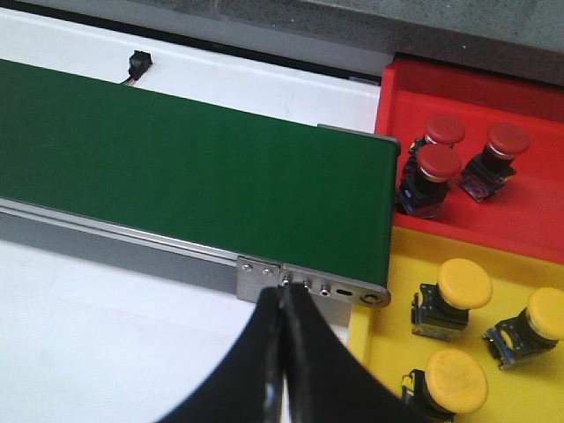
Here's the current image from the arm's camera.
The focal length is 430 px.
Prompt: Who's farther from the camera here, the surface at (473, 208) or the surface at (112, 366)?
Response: surface at (473, 208)

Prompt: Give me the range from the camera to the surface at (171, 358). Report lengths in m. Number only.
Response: 0.336

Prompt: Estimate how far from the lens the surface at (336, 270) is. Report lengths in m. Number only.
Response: 0.313

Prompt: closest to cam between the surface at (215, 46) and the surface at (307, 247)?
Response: surface at (307, 247)

